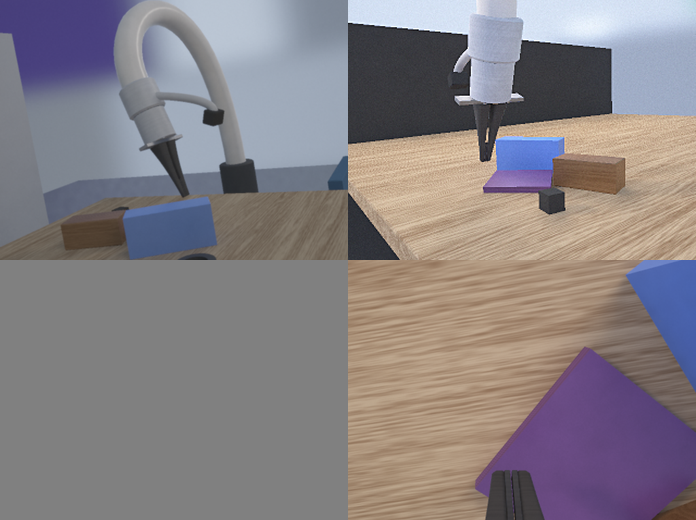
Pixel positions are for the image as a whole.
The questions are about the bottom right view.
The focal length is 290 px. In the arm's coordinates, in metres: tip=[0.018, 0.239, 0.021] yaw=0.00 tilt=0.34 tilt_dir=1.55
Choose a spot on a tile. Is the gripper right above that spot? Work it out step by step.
Tile: pixel (601, 457)
Spot straight below the gripper: (504, 437)
Offset right in the image ≈ 0.054 m
Offset up in the image ≈ -0.009 m
Image right, in the arm's axes = (cos(yaw), sin(yaw)) = (cos(0.00), sin(0.00)) = (1.000, 0.000)
Image up, in the arm's axes = (-sin(yaw), cos(yaw)) = (0.000, 1.000)
Move = offset right × image right + offset up × image up = 0.054 × (1.000, 0.000) + (-0.009) × (0.000, 1.000) = (0.054, -0.009) m
Goal = tip + move = (0.018, 0.239) + (0.054, -0.009) = (0.072, 0.230) m
Distance to move = √(0.054² + (-0.009)²) = 0.055 m
Lined up (within 0.02 m)? 0.055 ≥ 0.02, so no
